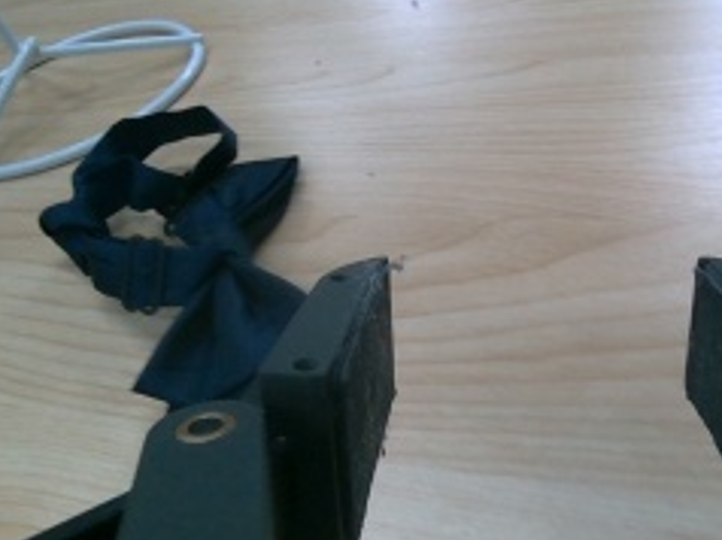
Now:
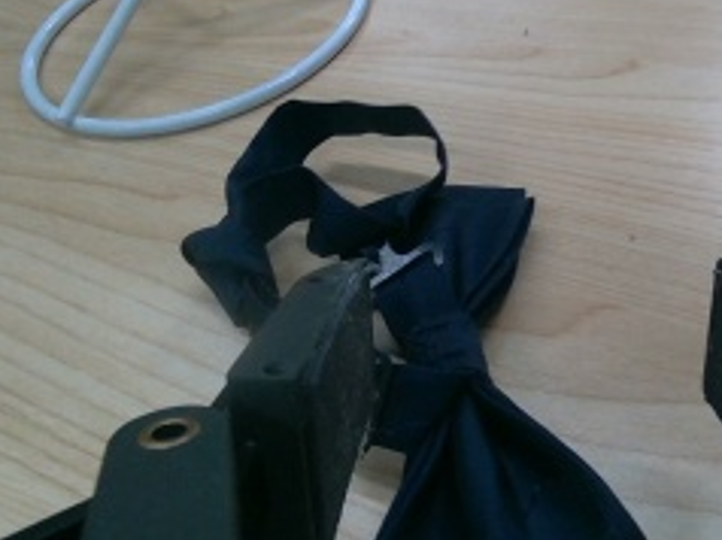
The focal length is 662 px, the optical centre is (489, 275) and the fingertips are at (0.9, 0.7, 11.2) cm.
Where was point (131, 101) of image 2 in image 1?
[17, 154]
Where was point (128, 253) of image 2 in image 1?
[10, 249]
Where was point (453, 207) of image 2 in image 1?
[241, 173]
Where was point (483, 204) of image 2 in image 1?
[266, 169]
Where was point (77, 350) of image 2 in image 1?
out of view
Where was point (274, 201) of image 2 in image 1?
[110, 185]
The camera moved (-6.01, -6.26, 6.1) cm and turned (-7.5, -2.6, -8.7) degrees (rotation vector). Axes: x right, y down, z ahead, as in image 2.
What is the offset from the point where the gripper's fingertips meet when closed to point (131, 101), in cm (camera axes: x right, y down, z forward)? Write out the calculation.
Same point in image 1: (17, 154)
Lens distortion: small
Corrected for the turn = (17, 154) rotated by (7.5, 2.6, 8.7) degrees = (73, -2)
Shift in y = -2 - 101 = -103 px
Pixels from centre = -2 - 275 = -277 px
Depth = (focal length · move down - pixels from centre · move ahead) / shift = (662 · (-6.26) - (-277) · 6.1) / (-103) = (-4144.12 - (-1689.7)) / (-103) = -2454.42 / (-103) = 23.8 cm
Right of the camera = (x - centre x) · depth / focal length = (131 - 489) · 23.8 / 662 = -12.9 cm
Down from the camera = (y - centre y) · depth / focal length = (101 - 275) · 23.8 / 662 = -6.3 cm
Offset = (right, down, depth) - fingertips = (-12.9, -6.3, 23.8) - (0.9, 0.7, 11.2) = (-13.8, -7.0, 12.6) cm
Would closing now pinch that exact spot? no
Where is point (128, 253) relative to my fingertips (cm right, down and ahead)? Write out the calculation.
Same point in image 1: (10, 249)
Lens distortion: small
Corrected for the turn = (10, 249) rotated by (7.5, 2.6, 8.7) degrees = (61, 94)
Shift in y = 94 - 253 = -159 px
Pixels from centre = 94 - 275 = -181 px
Depth = (focal length · move down - pixels from centre · move ahead) / shift = (662 · (-6.26) - (-181) · 6.1) / (-159) = (-4144.12 - (-1104.1)) / (-159) = -3040.02 / (-159) = 19.1 cm
Right of the camera = (x - centre x) · depth / focal length = (128 - 489) · 19.1 / 662 = -10.4 cm
Down from the camera = (y - centre y) · depth / focal length = (253 - 275) · 19.1 / 662 = -0.6 cm
Offset = (right, down, depth) - fingertips = (-10.4, -0.6, 19.1) - (0.9, 0.7, 11.2) = (-11.3, -1.3, 7.9) cm
Would closing now pinch that exact spot? no
